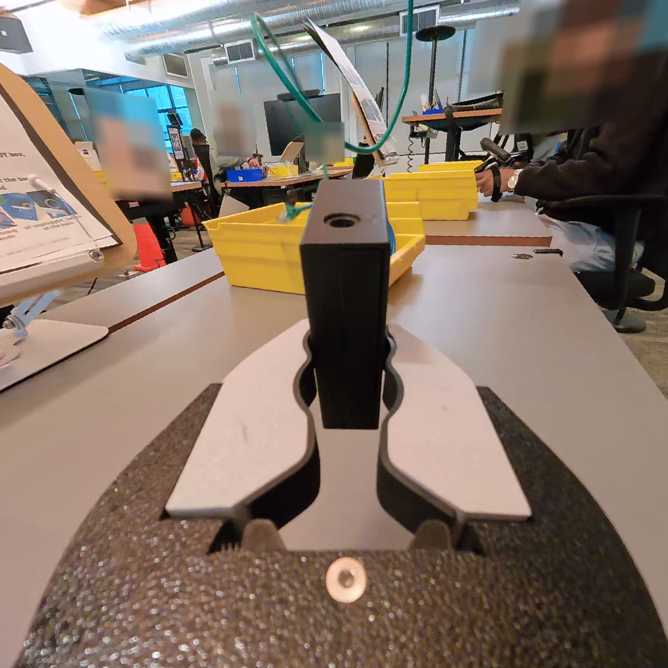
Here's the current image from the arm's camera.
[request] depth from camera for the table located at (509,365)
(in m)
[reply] It's roughly 0.302 m from the lens.
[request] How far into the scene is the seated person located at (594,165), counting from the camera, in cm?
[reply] I'd say 90.1 cm.
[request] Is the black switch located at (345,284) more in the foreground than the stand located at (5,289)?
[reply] yes
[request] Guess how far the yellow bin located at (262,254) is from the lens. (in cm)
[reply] 49.9 cm from the camera.
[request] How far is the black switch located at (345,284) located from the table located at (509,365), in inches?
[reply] roughly 10.6 in
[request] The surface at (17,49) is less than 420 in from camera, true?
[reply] yes
